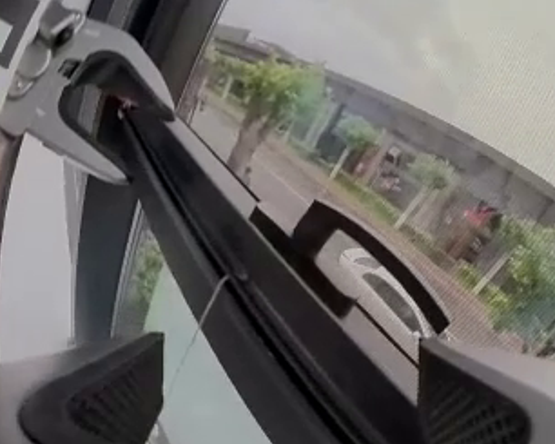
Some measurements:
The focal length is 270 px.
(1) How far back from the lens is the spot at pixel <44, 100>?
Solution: Looks like 16.2 centimeters.
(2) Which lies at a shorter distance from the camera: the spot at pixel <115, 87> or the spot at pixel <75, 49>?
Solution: It looks like the spot at pixel <75, 49> is nearer.
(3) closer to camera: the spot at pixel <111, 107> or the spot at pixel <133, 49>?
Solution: Closer: the spot at pixel <133, 49>
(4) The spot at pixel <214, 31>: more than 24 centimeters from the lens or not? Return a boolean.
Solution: True
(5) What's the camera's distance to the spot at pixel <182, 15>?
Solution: Close to 34.2 centimeters.
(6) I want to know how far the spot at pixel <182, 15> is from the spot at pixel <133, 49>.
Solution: Around 21.5 centimeters.
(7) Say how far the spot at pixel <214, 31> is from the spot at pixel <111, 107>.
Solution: They're about 24.4 centimeters apart.
